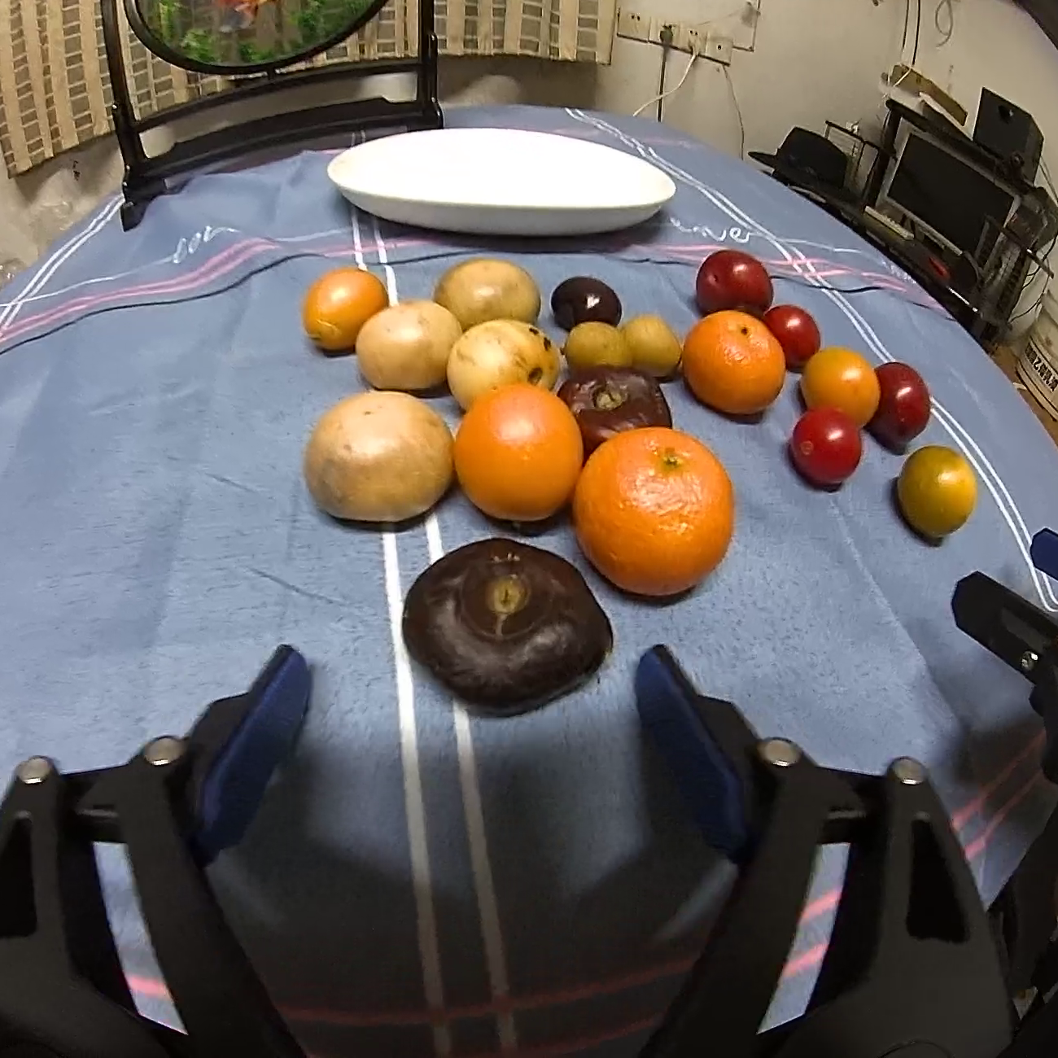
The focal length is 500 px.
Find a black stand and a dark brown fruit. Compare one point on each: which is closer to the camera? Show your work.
Black stand: pixel (146, 177), depth ≈ 37.6 cm
Dark brown fruit: pixel (504, 622), depth ≈ 11.0 cm
Compare the depths: 11.0 < 37.6
Answer: dark brown fruit
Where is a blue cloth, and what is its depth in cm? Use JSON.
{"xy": [88, 538], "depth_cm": 14.4}
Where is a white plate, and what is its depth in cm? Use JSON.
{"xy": [481, 181], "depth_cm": 33.6}
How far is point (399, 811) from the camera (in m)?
0.100
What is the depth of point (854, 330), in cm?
23.8
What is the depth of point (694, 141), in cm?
48.9
